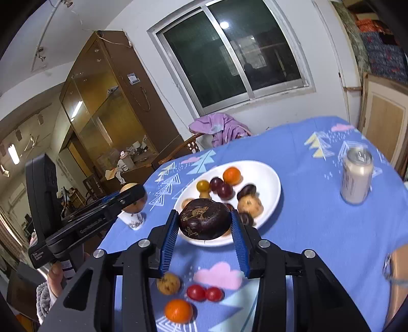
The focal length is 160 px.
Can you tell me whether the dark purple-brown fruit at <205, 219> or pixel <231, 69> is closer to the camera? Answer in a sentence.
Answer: The dark purple-brown fruit at <205, 219> is nearer.
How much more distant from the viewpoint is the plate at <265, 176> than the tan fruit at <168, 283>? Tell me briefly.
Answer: Estimated 5.2 inches.
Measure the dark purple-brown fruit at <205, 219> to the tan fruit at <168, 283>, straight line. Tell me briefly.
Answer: About 8.0 inches, straight-line.
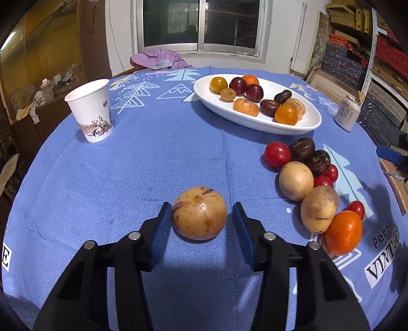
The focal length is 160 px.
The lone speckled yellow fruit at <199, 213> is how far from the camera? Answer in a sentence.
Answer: It's roughly 3.9 inches from the lens.
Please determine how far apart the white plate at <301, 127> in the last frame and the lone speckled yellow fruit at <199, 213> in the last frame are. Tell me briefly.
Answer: Somewhere around 7.2 inches.
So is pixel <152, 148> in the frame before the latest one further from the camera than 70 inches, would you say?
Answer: no
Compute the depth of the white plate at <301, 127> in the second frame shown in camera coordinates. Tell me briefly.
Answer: Somewhere near 7.1 inches.
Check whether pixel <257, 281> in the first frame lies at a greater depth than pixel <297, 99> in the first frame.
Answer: no
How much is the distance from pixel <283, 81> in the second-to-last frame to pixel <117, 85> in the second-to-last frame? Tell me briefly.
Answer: About 56.7 inches.
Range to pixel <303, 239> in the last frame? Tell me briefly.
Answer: 4.7 inches or so.
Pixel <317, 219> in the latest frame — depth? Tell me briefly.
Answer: Approximately 4.0 inches.
